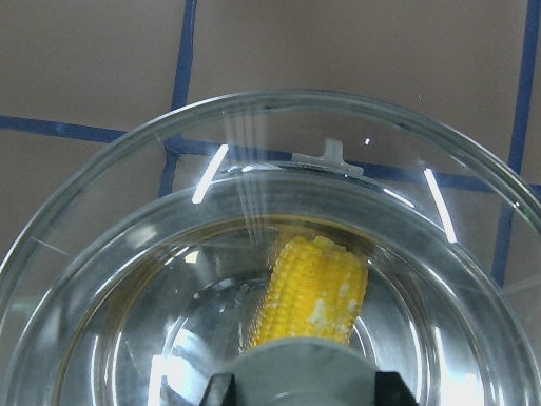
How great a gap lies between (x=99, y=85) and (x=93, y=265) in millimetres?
179

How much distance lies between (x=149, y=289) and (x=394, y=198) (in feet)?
0.446

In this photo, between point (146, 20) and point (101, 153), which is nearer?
point (101, 153)

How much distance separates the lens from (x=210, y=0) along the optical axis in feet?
1.130

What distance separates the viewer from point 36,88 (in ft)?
1.111

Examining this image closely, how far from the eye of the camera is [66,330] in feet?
0.661

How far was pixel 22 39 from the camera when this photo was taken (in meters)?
0.339

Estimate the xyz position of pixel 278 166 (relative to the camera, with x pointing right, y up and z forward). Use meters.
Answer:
(0.004, 0.017, 0.224)

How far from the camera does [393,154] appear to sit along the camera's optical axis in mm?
348

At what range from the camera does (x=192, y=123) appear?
19.1 cm

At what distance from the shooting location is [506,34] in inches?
13.85

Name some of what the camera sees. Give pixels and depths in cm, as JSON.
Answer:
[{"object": "lid", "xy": [84, 286], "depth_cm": 20.4}, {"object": "corn", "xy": [312, 292], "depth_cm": 25.1}]

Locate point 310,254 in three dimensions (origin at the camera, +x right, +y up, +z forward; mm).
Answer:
(21, -27, 256)

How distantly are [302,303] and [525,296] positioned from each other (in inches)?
7.64

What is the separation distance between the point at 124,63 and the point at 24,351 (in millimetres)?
217

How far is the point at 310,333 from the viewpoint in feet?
0.813

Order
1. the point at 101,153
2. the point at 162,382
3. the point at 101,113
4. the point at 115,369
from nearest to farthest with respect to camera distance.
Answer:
1. the point at 101,153
2. the point at 115,369
3. the point at 162,382
4. the point at 101,113

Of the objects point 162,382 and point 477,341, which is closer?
point 477,341
